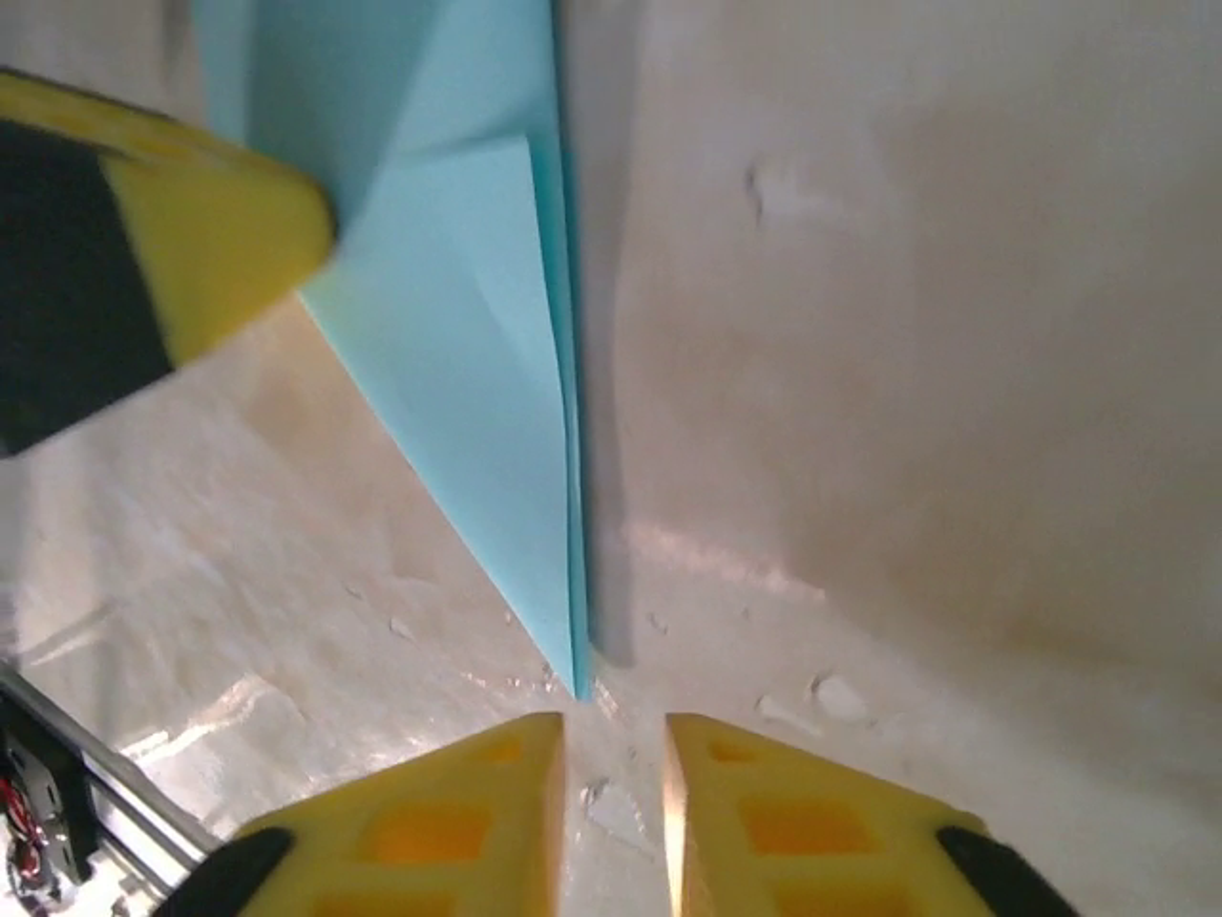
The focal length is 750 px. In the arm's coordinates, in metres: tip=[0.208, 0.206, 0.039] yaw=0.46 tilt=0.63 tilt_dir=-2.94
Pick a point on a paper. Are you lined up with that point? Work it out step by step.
Paper: pixel (417, 106)
Going straight down, the gripper lands at: (736, 636)
Error right in the image ≈ -0.065 m
Error up in the image ≈ 0.083 m
Image right, in the arm's axes = (cos(yaw), sin(yaw)) = (cos(0.46), sin(0.46)) = (0.896, 0.444)
Image up, in the arm's axes = (-sin(yaw), cos(yaw)) = (-0.444, 0.896)
Move = error right * image right + error up * image up = -0.065 * (0.896, 0.444) + 0.083 * (-0.444, 0.896) = (-0.095, 0.046) m
Goal = tip + move = (0.208, 0.206) + (-0.095, 0.046) = (0.113, 0.252) m
Distance to move = sqrt((-0.095)^2 + 0.046^2) = 0.106 m
Lined up (within 0.02 m)? 0.106 >= 0.02, so no
